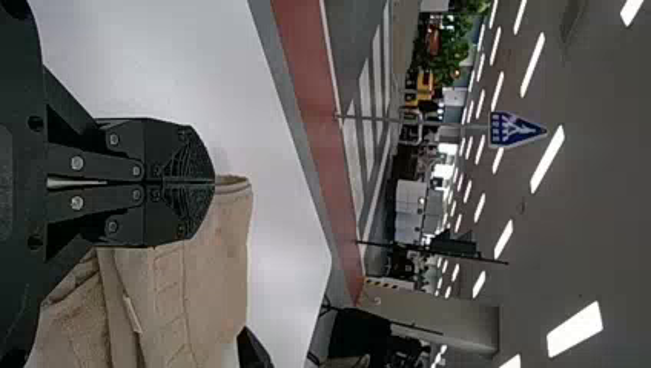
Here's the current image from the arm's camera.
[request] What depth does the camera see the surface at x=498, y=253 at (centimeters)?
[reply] Estimated at 547.4 centimeters.
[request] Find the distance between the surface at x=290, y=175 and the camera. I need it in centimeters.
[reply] The surface at x=290, y=175 sits about 55.2 centimeters away.
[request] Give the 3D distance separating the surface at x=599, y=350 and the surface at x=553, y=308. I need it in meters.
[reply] 0.842 meters
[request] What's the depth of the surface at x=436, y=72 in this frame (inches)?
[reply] It's about 386.5 inches away.
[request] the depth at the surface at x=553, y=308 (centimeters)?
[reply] Depth: 358.5 centimeters.
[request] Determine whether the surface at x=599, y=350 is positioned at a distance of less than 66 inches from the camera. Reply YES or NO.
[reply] NO.
